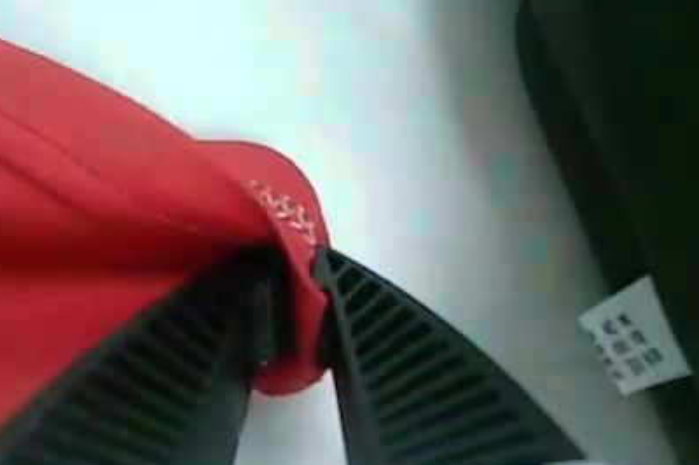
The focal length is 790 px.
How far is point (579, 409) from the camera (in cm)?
13.0
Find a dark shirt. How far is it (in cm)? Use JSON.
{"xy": [619, 154], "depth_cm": 10.9}
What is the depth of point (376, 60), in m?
0.14
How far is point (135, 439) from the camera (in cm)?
8.7
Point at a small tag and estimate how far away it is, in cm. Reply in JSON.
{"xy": [633, 336], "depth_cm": 11.5}
